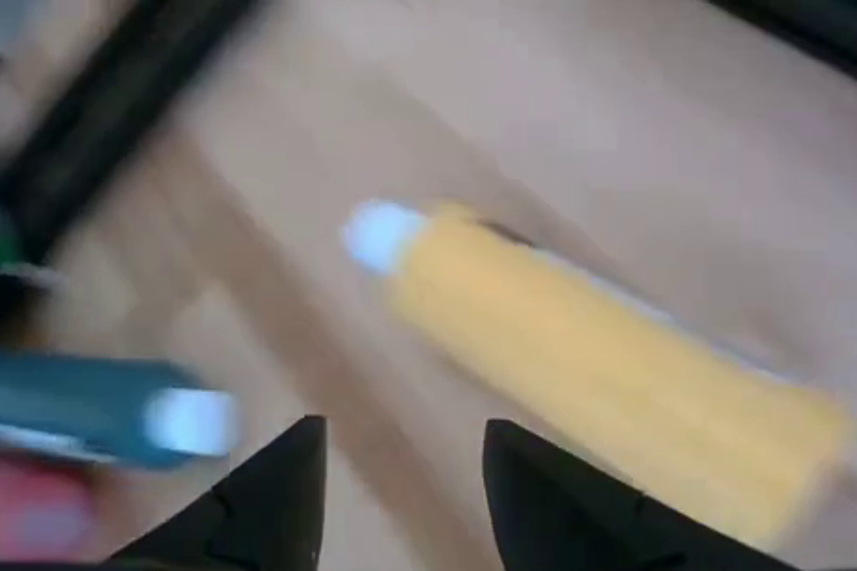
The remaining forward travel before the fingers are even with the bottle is 69 mm.
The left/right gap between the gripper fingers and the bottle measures 62 mm right.
